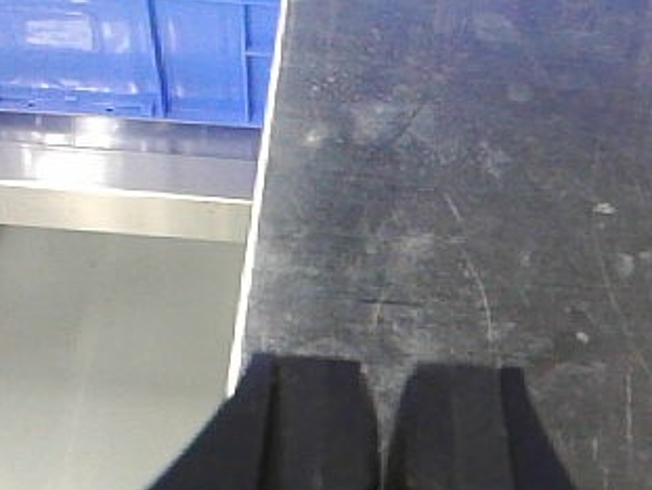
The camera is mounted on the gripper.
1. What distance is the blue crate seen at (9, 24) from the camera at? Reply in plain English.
Approximately 71.3 centimetres.
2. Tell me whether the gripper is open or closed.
The gripper is nearly closed, with only a narrow gap between its fingers.
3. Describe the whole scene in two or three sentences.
A dark, scuffed flat surface with a pale edge fills the right side of the view, and two dark gripper fingers reach in from the bottom. At the upper left, part of a shiny blue plastic container sits beside a reflective metallic-looking strip. Below that strip is a plain greyish area.
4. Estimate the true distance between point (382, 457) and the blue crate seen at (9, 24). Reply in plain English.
About 66.9 centimetres, straight-line.
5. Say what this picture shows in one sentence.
The picture shows a gripper's dark fingers over a scratched dark surface, with part of a blue plastic crate at the upper left.
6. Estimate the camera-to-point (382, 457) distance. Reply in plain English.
Looks like 10.5 centimetres.
